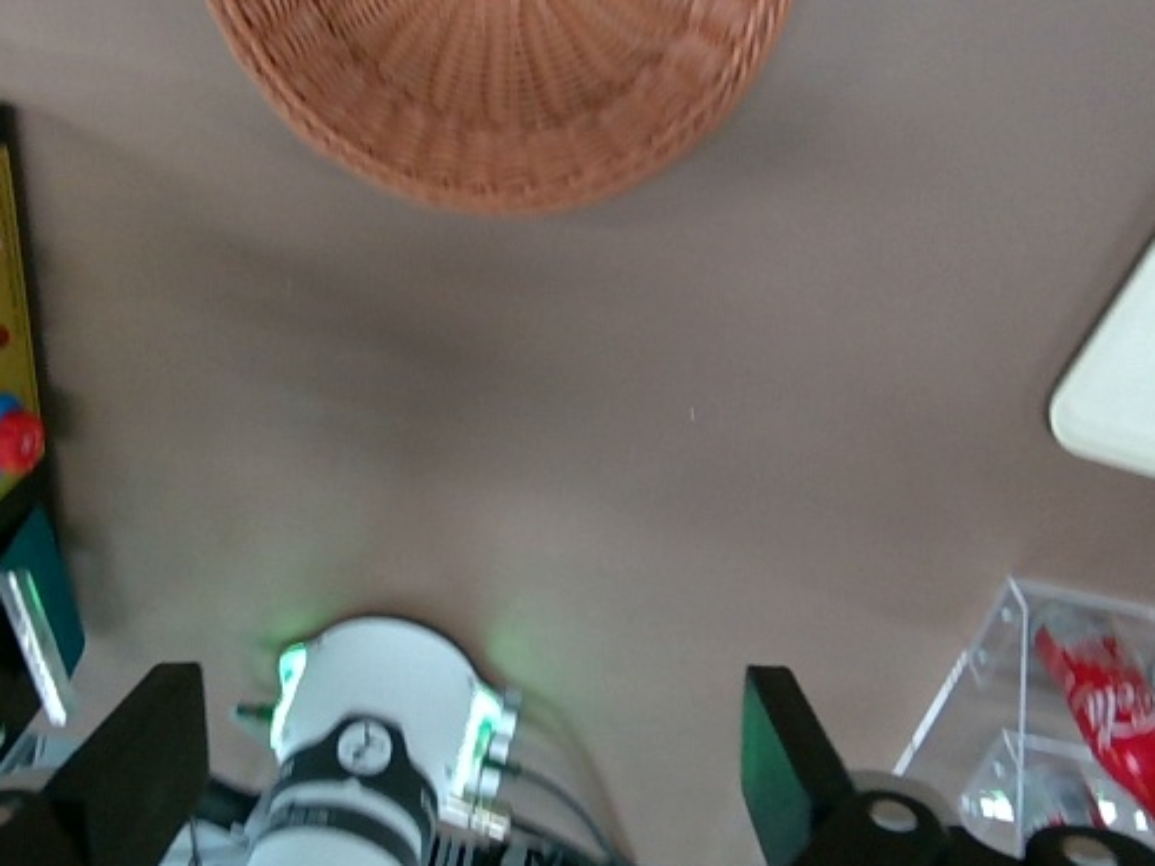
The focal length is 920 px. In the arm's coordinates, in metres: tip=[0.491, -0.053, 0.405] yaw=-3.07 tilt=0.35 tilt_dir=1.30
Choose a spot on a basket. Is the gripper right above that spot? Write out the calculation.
Basket: pixel (504, 10)
Going straight down, the gripper lands at: (603, 165)
Gap right in the picture ≈ -0.056 m
Gap up in the picture ≈ 0.072 m
Picture right, in the arm's axes = (cos(yaw), sin(yaw)) = (cos(-3.07), sin(-3.07)) = (-0.997, -0.072)
Picture up, in the arm's axes = (-sin(yaw), cos(yaw)) = (0.072, -0.997)
Move = gap right * picture right + gap up * picture up = -0.056 * (-0.997, -0.072) + 0.072 * (0.072, -0.997) = (0.061, -0.068) m
New position = tip + move = (0.491, -0.053) + (0.061, -0.068) = (0.552, -0.121) m
Distance to move = sqrt(0.061^2 + (-0.068)^2) = 0.091 m
Lined up (within 0.02 m)? 0.091 >= 0.02, so no
